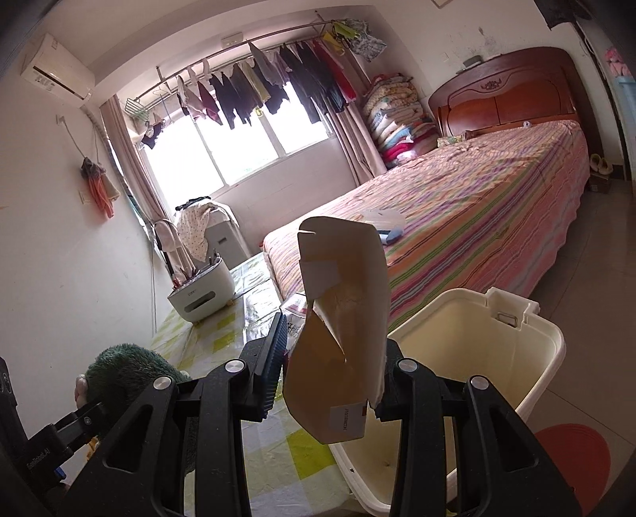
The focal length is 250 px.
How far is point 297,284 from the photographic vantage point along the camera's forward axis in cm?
56.6

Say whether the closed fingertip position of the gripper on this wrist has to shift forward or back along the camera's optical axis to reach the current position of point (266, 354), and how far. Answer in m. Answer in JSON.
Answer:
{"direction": "back", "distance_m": 0.045}

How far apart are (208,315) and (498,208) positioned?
0.83m

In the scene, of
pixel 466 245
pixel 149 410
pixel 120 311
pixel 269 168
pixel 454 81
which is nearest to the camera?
pixel 149 410

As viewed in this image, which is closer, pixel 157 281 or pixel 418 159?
pixel 157 281

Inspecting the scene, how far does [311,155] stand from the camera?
2787mm

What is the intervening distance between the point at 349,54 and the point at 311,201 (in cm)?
217.6

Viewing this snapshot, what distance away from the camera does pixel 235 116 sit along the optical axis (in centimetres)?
214.5

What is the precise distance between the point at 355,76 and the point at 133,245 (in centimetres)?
316.7

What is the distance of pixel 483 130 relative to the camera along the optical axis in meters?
1.49

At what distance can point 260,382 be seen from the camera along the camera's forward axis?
0.233 ft

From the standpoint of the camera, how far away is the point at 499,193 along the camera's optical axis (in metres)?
0.48

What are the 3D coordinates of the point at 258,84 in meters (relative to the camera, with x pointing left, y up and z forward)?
(0.583, 1.687, 1.852)

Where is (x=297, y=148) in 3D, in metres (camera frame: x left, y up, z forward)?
(0.269, 1.382, 2.787)

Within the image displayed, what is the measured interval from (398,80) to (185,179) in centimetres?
268.8

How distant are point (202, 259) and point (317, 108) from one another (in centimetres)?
200.2

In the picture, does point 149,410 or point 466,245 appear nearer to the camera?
point 149,410

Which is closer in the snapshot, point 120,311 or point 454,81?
point 120,311

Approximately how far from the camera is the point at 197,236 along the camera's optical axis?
202.1 centimetres

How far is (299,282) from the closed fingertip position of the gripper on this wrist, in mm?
437

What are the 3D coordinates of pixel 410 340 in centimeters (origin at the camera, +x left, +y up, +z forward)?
(-10.2, -8.9, 25.1)

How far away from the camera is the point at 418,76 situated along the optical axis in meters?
1.93

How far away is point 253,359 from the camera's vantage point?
0.270 feet

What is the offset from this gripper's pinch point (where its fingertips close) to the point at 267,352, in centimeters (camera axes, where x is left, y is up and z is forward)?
(2.0, 0.2, -4.4)

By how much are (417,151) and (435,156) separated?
88.5cm

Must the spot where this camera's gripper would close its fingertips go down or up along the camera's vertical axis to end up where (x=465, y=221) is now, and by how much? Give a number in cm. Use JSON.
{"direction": "up", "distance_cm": 12.0}

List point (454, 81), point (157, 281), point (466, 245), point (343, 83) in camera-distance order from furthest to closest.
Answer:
point (343, 83) > point (454, 81) > point (157, 281) > point (466, 245)
